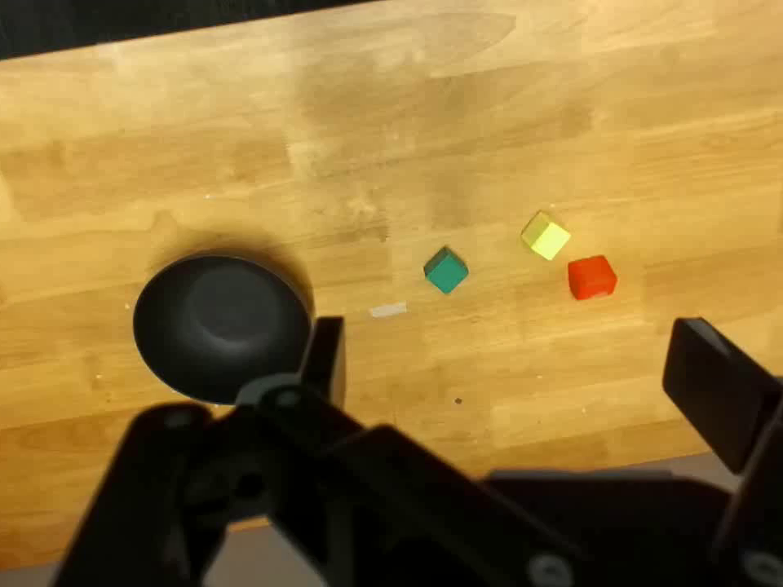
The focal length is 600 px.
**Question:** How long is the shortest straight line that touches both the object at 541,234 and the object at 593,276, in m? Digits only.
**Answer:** 0.031

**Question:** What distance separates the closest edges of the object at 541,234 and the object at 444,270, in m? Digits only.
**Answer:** 0.065

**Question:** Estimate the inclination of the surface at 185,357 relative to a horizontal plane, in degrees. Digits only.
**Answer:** 53

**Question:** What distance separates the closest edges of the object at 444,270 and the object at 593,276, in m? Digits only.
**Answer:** 0.117

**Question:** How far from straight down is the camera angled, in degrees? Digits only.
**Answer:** 26

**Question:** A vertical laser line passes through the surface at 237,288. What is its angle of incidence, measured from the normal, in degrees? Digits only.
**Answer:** 9

